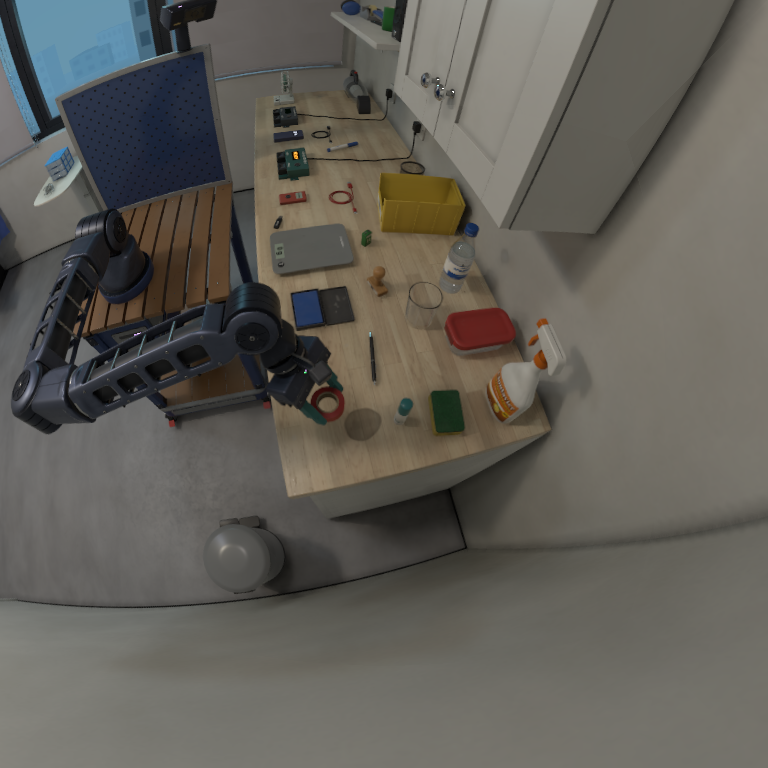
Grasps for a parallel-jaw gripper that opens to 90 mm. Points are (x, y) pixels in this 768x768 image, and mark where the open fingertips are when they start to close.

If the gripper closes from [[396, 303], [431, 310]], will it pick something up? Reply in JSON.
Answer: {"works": false, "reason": "slips"}

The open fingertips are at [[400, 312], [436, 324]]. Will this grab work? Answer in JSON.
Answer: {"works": false, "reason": "slips"}

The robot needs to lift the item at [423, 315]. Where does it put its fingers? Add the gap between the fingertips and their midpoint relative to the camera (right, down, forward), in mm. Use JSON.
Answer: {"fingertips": [[403, 306], [437, 317]], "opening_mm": 83, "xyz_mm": [84, -167, 816]}

